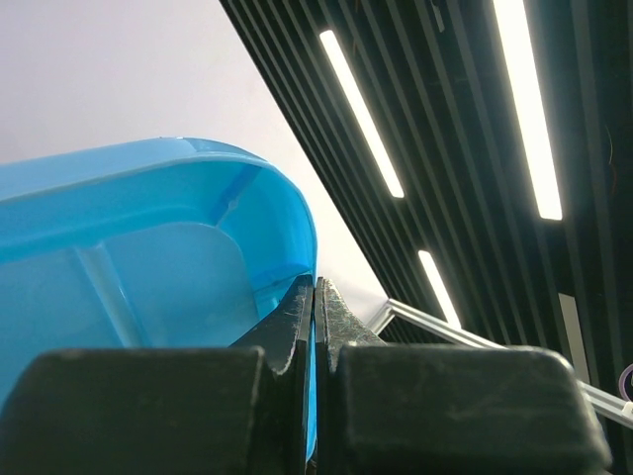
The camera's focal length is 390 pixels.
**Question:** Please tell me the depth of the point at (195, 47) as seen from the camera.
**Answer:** 71.2 centimetres

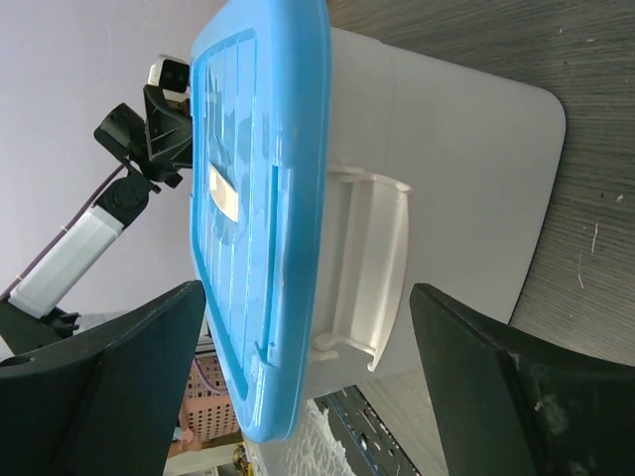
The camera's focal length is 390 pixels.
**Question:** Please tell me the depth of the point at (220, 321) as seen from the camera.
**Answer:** 29.6 centimetres

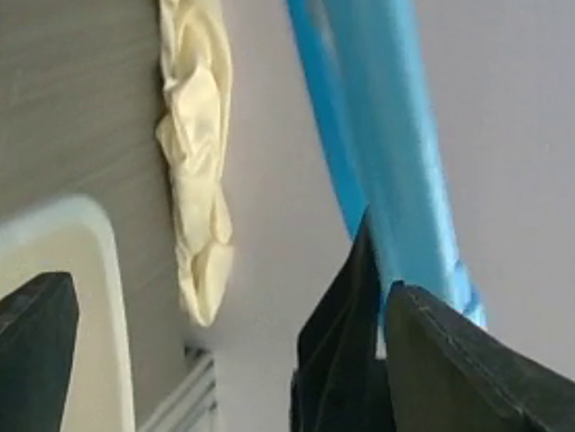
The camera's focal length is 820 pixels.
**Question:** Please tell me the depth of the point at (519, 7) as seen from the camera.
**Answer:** 77.3 centimetres

